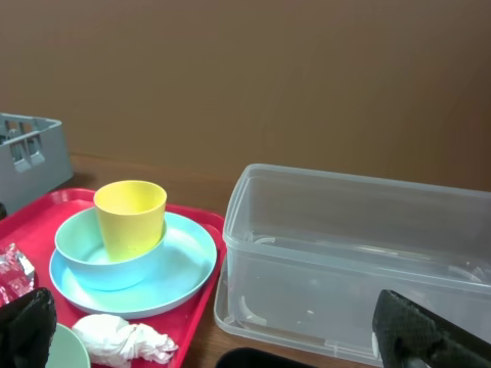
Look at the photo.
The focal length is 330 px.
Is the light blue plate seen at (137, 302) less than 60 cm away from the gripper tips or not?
Yes

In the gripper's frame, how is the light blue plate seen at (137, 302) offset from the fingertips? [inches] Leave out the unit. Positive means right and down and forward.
[-3.1, 7.0, 7.2]

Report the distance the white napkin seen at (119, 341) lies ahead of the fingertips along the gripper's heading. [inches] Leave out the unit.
4.5

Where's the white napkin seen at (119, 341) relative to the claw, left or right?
left

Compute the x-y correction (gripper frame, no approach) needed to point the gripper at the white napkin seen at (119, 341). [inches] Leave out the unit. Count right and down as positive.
[-3.0, 6.1]

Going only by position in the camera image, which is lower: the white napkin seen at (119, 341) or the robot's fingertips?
The white napkin seen at (119, 341)

